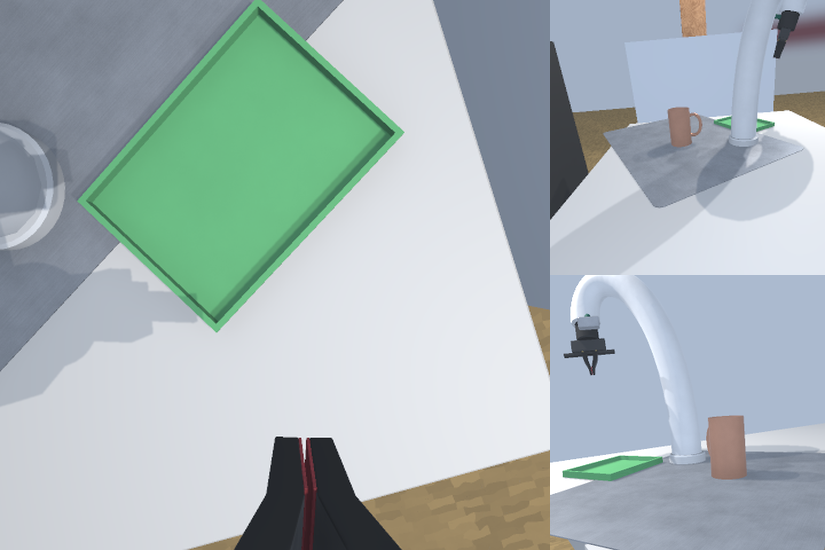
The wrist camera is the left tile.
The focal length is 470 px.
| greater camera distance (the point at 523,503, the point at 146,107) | The point at 523,503 |
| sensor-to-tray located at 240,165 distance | 13 inches |
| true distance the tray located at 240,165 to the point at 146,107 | 3 inches |
